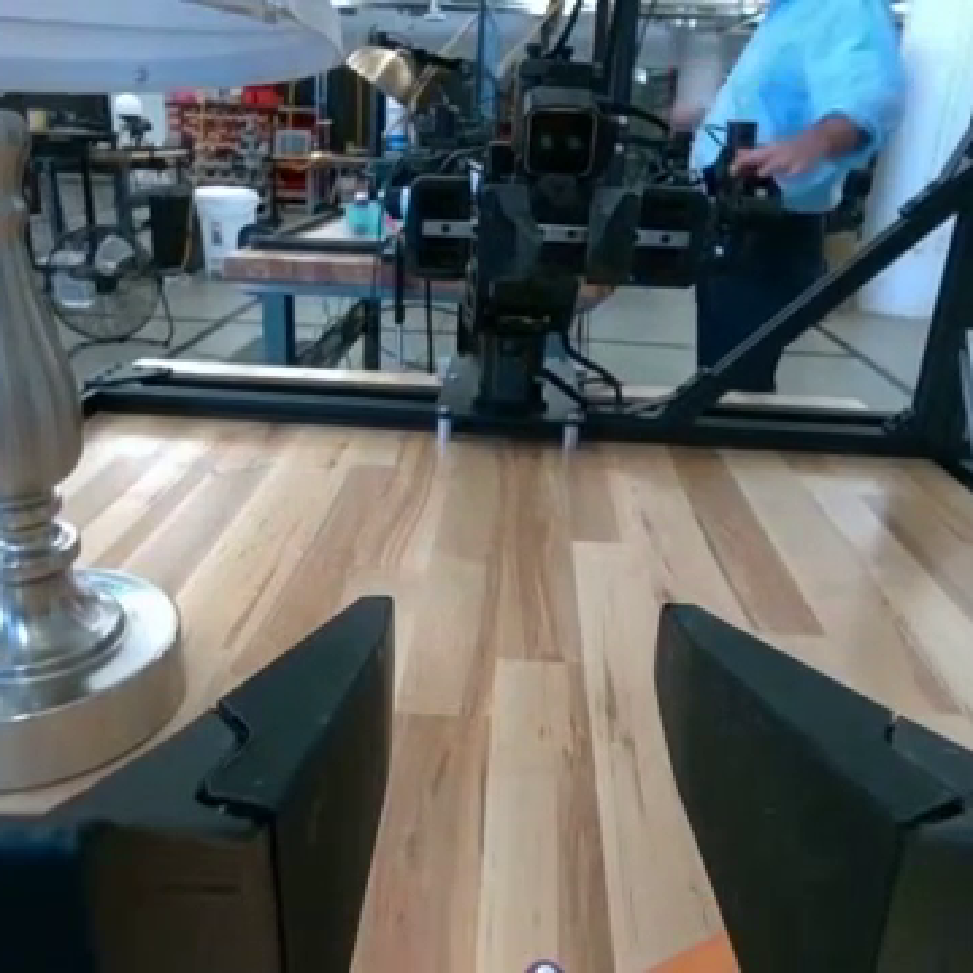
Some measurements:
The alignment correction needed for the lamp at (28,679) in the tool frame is 19 cm left and 14 cm down.
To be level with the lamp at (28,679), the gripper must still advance 21 cm.
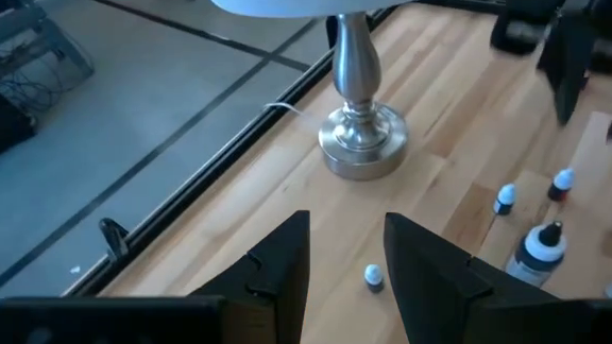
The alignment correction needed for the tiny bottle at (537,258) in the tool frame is 17 cm right and 12 cm down.
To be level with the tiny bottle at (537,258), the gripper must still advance 15 cm.
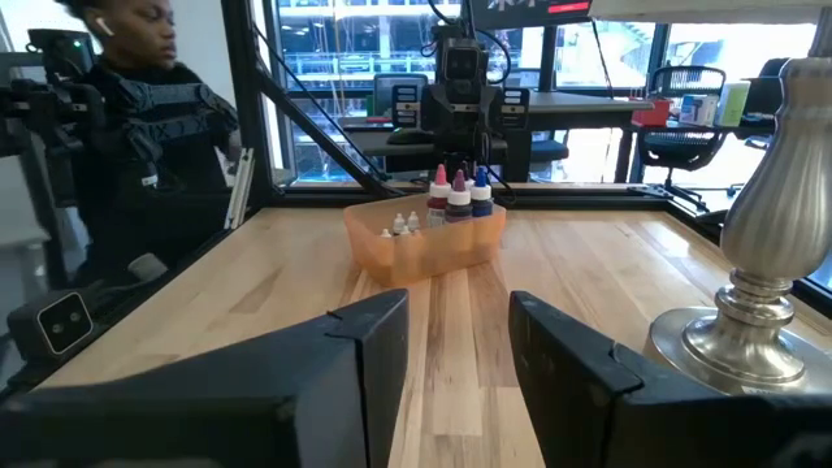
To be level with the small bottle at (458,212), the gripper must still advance 40 cm.
